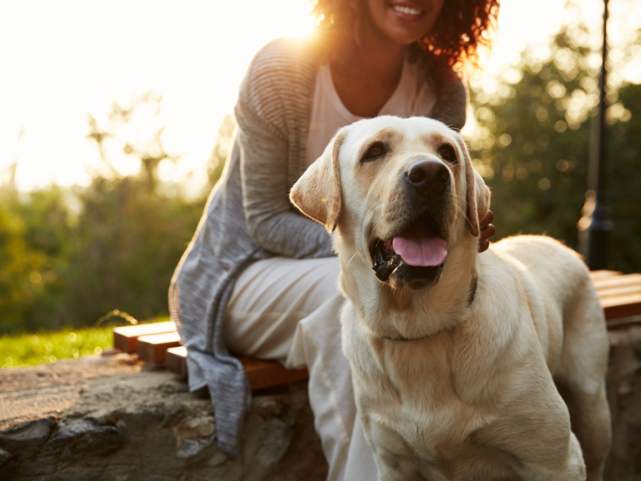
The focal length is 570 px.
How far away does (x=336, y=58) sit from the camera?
2.78 meters

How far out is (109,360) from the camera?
10.4 feet

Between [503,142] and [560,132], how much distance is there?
3.59 ft

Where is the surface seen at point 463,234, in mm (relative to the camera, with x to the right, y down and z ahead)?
(474, -18, 1898)

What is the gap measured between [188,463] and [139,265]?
802cm

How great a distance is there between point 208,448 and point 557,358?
1.54m

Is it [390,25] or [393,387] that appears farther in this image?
[390,25]

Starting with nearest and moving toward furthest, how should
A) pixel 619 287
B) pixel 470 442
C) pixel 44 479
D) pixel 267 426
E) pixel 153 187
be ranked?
1. pixel 470 442
2. pixel 44 479
3. pixel 267 426
4. pixel 619 287
5. pixel 153 187

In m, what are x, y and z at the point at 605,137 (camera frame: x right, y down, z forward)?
(3.26, -1.18, 6.54)

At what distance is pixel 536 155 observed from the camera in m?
11.0

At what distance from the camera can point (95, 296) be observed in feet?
32.6

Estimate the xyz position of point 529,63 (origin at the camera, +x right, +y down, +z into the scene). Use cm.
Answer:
(408, -344, 1112)

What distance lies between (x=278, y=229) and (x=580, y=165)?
997 cm

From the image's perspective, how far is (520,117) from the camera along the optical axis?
10995 mm

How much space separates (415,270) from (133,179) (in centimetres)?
903

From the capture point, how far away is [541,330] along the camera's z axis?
213cm

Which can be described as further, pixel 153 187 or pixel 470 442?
pixel 153 187

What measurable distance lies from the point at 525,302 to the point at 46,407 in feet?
6.38

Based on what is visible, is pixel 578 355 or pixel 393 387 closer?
pixel 393 387

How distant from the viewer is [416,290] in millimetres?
1757

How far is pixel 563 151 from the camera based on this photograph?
11.0m

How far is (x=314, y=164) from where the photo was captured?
6.76 ft

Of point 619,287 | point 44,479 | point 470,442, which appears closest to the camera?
point 470,442
